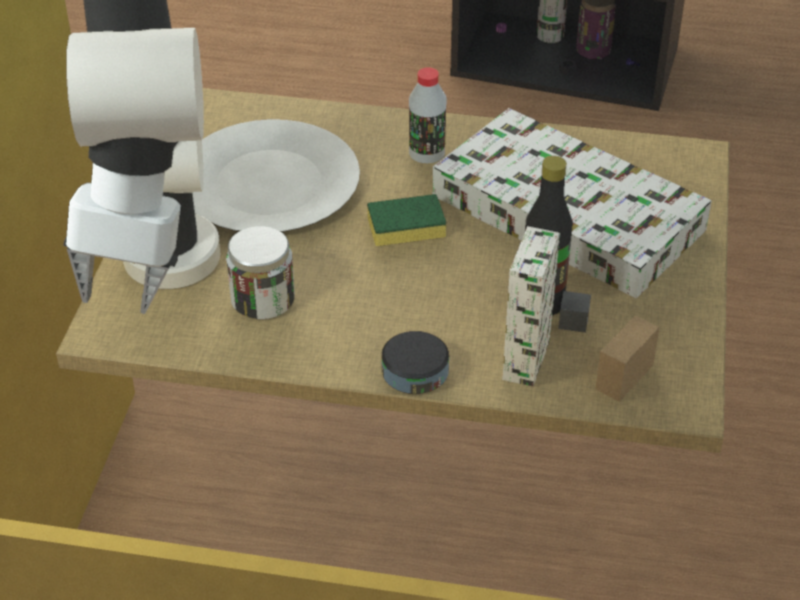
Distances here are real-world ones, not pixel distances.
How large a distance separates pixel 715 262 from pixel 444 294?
0.38 meters

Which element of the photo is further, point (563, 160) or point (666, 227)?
point (666, 227)

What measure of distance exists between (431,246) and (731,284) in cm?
124.1

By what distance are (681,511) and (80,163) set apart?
1218 mm

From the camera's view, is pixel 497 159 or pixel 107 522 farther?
pixel 107 522

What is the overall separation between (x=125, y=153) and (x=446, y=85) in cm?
237.8

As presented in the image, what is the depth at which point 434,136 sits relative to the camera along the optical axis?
84.24 inches

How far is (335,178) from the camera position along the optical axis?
6.980 ft

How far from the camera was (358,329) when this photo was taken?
1.91 metres

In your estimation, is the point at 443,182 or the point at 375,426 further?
the point at 375,426

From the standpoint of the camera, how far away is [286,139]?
7.209ft

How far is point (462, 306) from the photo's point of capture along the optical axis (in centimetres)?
194.3

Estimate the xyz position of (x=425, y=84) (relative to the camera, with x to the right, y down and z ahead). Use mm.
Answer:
(36, -307, 2091)

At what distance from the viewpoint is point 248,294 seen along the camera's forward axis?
6.203 ft

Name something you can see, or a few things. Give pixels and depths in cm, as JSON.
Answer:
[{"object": "can", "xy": [415, 362], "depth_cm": 181.7}, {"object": "plate", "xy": [274, 175], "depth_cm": 214.3}]

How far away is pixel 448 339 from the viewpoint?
1.90 m

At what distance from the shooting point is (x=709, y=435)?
177.6 cm

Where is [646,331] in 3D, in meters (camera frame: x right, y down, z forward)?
(0.304, 0.039, 1.810)
